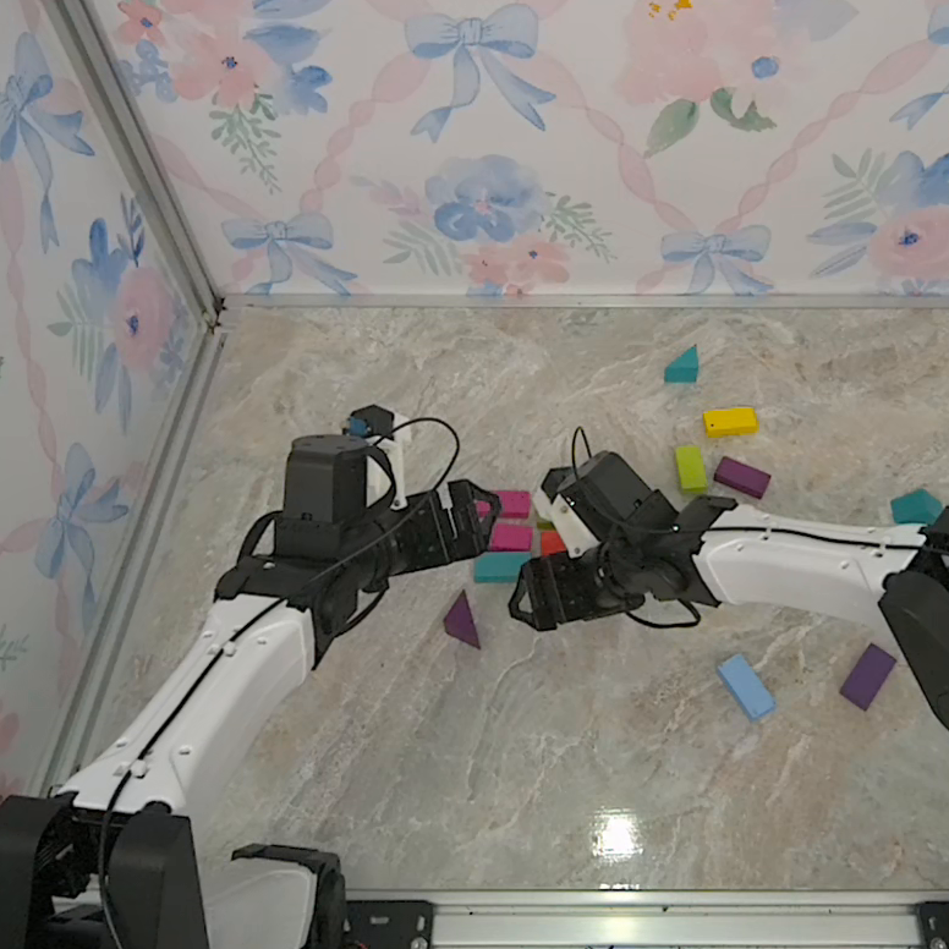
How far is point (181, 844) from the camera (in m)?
0.418
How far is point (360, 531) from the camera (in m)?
0.727
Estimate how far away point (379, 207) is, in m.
1.154
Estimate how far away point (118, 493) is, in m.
1.061
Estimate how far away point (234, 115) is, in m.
1.054
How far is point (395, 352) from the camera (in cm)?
118.3
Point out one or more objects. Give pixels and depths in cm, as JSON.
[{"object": "purple triangular block", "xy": [460, 620], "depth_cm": 92.6}, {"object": "purple rectangular block", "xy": [866, 680], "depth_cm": 90.4}, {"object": "dark purple small block", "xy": [752, 481], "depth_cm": 105.7}, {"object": "yellow small block", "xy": [719, 424], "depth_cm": 110.1}]
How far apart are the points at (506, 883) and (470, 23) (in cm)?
84.2
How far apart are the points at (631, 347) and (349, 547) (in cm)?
57.1
